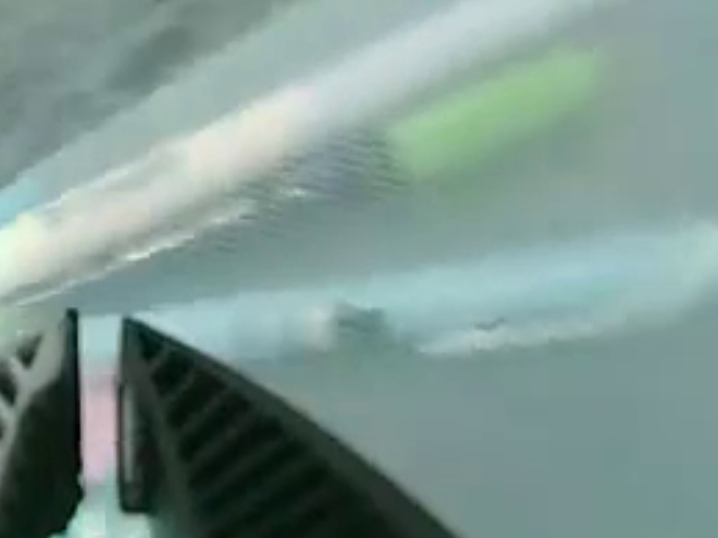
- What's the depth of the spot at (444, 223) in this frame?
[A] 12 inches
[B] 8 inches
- B
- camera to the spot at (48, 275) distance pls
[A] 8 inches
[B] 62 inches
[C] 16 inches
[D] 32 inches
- A
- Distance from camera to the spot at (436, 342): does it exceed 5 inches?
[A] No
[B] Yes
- B
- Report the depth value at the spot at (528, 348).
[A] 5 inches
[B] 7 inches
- B
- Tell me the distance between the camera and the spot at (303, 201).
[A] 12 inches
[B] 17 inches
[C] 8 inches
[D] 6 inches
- C
